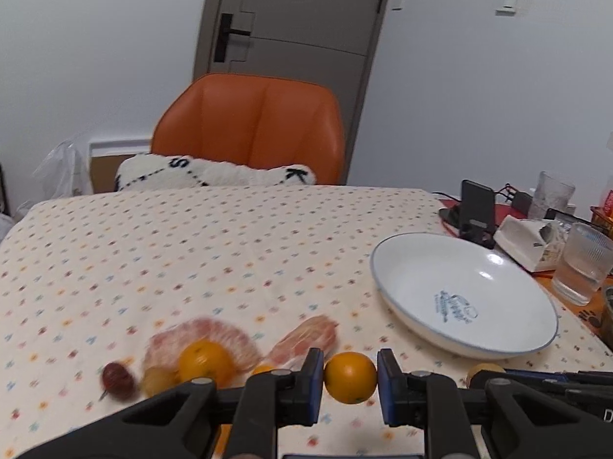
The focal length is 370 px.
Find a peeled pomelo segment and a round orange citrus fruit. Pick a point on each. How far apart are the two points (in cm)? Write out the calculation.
Peeled pomelo segment: pixel (164, 349), depth ≈ 23.5 cm
Round orange citrus fruit: pixel (349, 373), depth ≈ 13.6 cm
Gap across the image ≈ 13.6 cm
Depth gap = 23.5 − 13.6 = 9.9 cm
Straight-line distance = √(gap across the image² + depth gap²) = √(13.6² + 9.9²) = 16.8 cm
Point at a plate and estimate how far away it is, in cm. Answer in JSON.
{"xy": [463, 296], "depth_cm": 39.8}
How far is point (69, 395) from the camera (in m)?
0.188
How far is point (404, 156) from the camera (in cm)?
154.1
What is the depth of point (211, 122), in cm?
79.5
